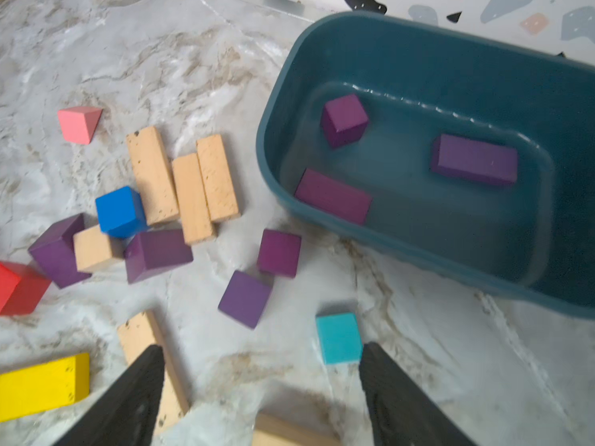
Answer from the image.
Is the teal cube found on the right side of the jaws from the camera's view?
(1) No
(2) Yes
(2)
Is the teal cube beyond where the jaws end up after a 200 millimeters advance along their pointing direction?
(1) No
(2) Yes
(1)
